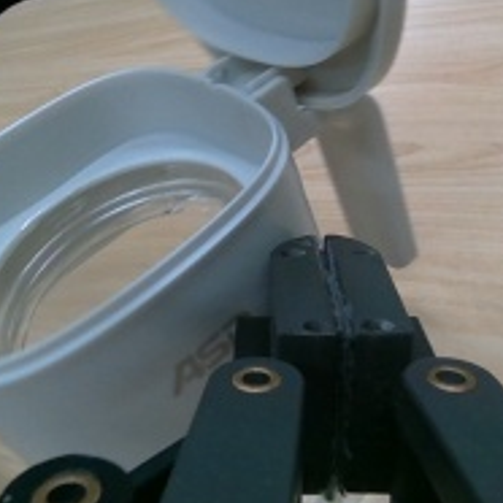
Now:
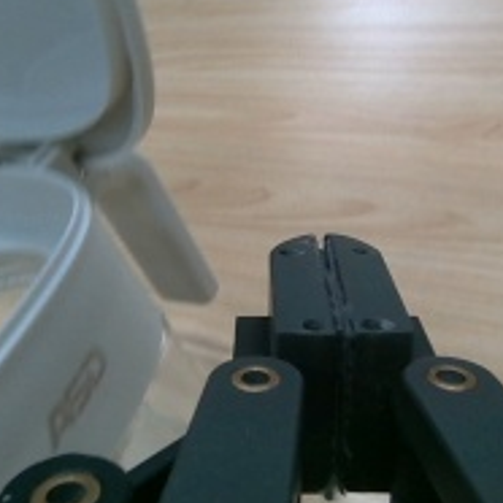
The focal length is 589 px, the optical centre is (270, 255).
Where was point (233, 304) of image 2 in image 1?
hidden
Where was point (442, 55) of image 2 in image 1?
[454, 9]
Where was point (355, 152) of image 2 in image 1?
[390, 101]
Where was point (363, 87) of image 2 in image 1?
hidden
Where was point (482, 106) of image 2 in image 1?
out of view
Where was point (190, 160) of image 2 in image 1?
hidden
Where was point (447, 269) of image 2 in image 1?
out of view
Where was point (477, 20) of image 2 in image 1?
out of view
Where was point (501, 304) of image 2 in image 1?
out of view
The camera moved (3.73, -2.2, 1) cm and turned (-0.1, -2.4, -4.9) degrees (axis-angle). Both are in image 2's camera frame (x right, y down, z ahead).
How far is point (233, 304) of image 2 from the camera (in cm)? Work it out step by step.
Match in image 1: hidden, so can't triangulate
Depth ≈ 22.7 cm
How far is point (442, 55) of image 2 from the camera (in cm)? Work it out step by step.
Match in image 1: (454, 9)
Lens distortion: small
Without the rotation = (454, 9) rotated by (0.1, 2.4, 4.9) degrees = (502, 22)
Disparity in x = 502 − 442 = 60 px
Pixels from centre = 502 − 270 = 232 px
Depth = (focal length × move right − pixels from centre × move ahead) ÷ disparity = (589 × 3.73 − 232 × 1) ÷ 60 = (2196.97 − 232) ÷ 60 = 1964.97 ÷ 60 = 32.7 cm
